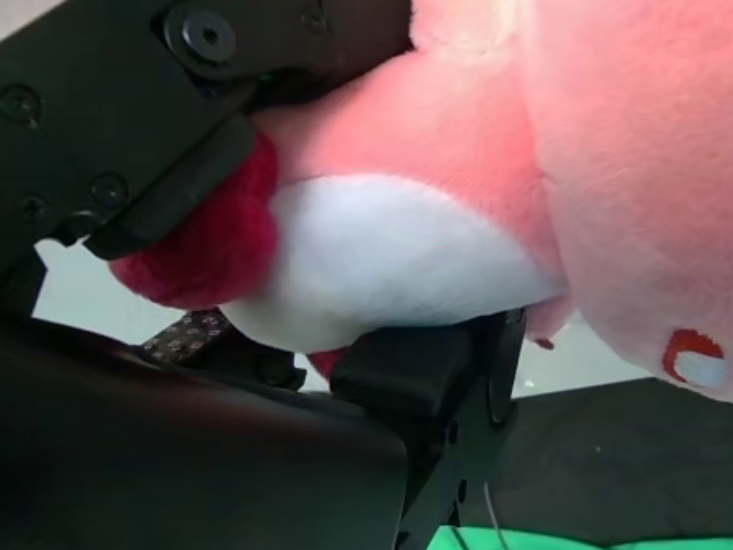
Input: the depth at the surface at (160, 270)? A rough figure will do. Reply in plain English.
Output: I'd say 90 millimeters.
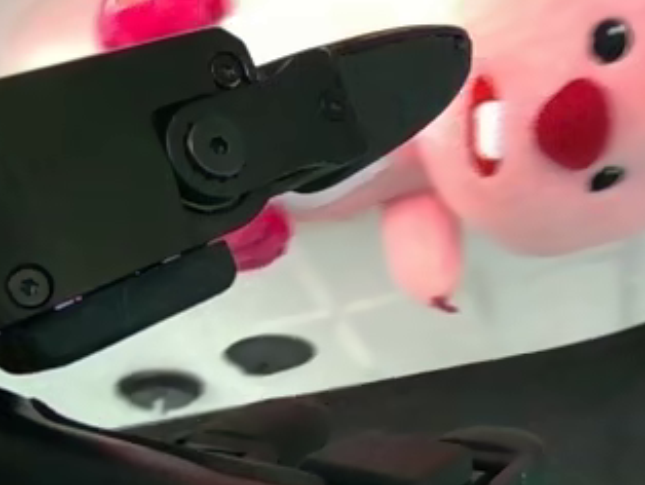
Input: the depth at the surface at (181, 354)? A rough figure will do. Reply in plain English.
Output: I'd say 514 millimeters.
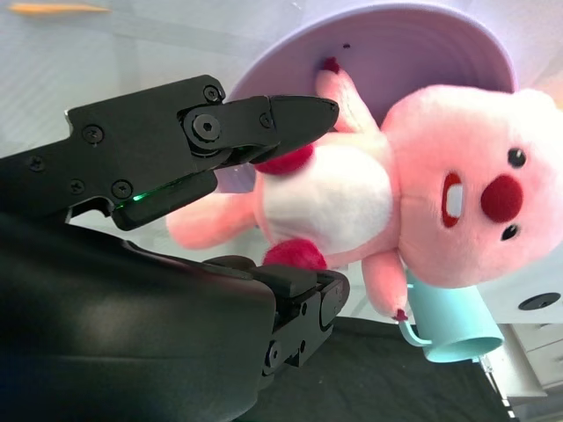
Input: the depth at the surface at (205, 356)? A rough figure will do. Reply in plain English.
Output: I'd say 70 millimeters.
